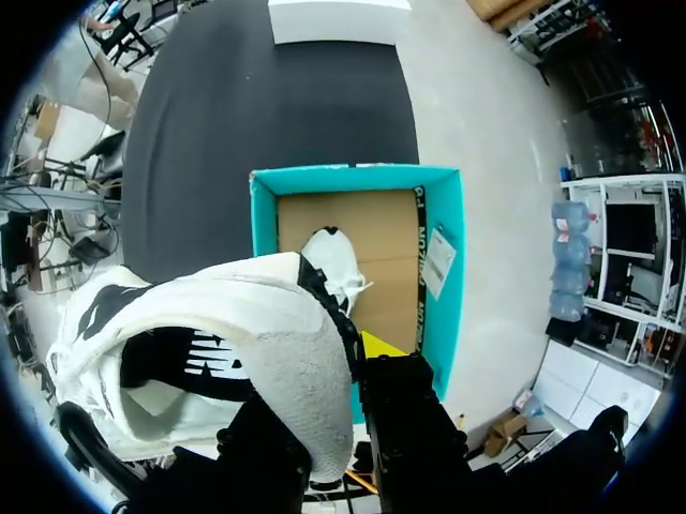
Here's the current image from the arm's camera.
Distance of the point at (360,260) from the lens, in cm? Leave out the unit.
42

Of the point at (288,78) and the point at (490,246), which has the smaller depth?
point at (288,78)

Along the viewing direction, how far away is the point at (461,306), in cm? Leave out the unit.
30

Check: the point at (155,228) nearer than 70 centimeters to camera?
yes

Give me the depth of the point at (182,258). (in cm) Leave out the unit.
38

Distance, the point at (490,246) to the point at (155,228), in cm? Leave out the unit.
174

